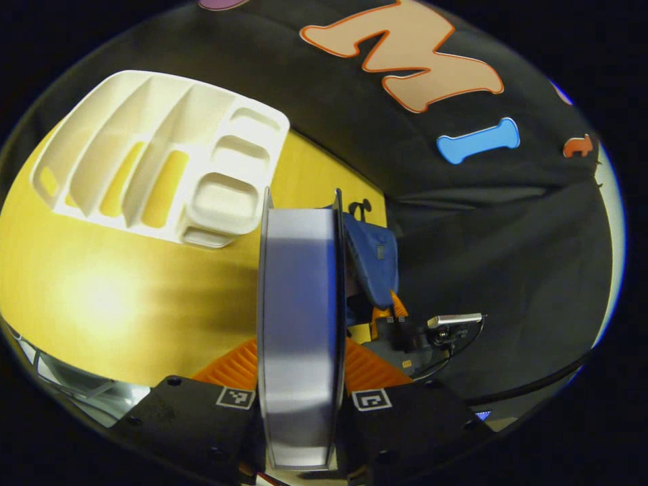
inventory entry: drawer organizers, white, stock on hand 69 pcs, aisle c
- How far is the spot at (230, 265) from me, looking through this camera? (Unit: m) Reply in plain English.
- Its depth is about 0.388 meters.
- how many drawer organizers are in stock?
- 69 pcs
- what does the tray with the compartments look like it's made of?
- it looks like it's made of plastic.
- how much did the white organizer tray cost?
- i can't tell what it cost from a photo.
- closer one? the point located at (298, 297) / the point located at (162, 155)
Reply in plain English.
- The point located at (298, 297) is closer to the camera.
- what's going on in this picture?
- a gripper with orange fingers is at a pale, dark-edged object above a yellow surface, with a white divided tray to the left and a black cloth with colorful letters behind.
